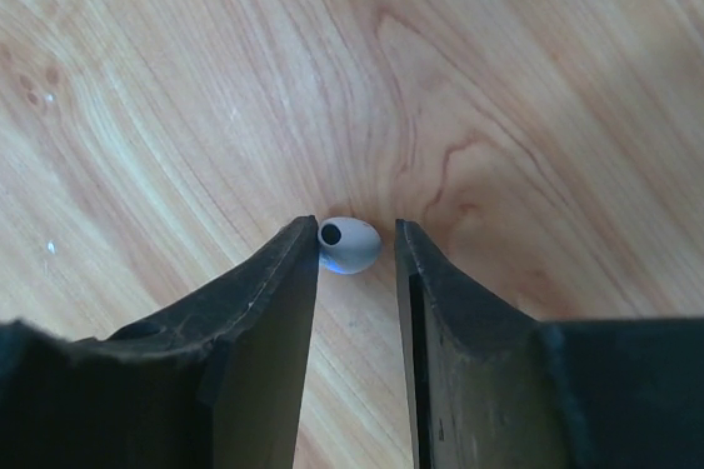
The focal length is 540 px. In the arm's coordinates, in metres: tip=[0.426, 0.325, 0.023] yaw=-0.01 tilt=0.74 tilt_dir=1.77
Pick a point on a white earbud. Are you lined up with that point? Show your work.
White earbud: pixel (350, 245)
Going straight down, the gripper lands at: (358, 231)
Gap right in the image ≈ -0.002 m
Gap up in the image ≈ -0.004 m
Image right, in the arm's axes = (cos(yaw), sin(yaw)) = (cos(-0.01), sin(-0.01)) = (1.000, -0.010)
Image up, in the arm's axes = (-sin(yaw), cos(yaw)) = (0.010, 1.000)
Move = gap right × image right + gap up × image up = -0.002 × (1.000, -0.010) + (-0.004) × (0.010, 1.000) = (-0.002, -0.004) m
Goal = tip + move = (0.426, 0.325) + (-0.002, -0.004) = (0.424, 0.321) m
Length of the move = √((-0.002)² + (-0.004)²) = 0.004 m
Lined up (within 0.02 m)? 0.004 < 0.02, so yes
